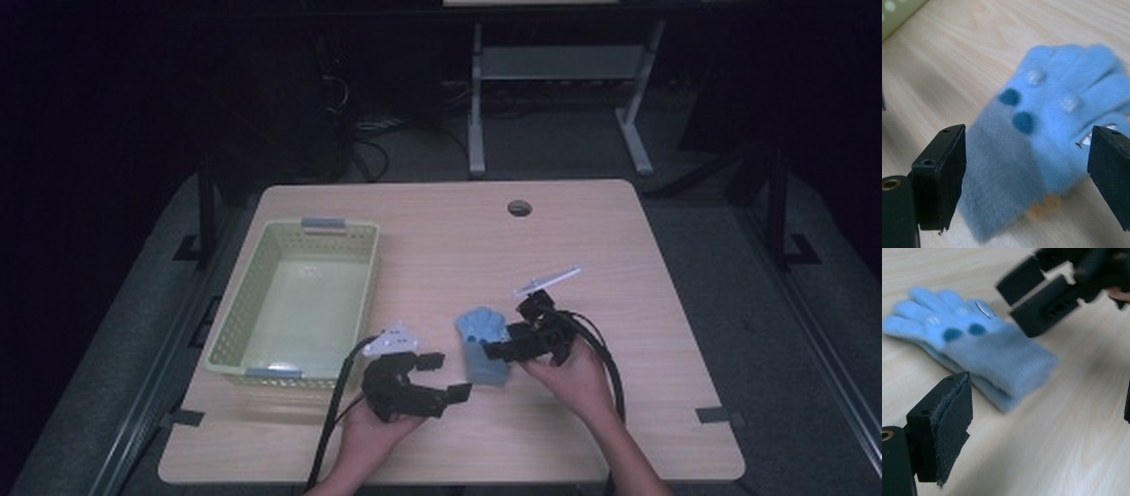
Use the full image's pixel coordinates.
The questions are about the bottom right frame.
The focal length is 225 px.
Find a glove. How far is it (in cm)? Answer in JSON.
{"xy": [981, 351], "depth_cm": 16.0}
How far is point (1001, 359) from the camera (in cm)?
16.1
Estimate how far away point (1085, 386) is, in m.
0.216
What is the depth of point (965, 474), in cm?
13.1
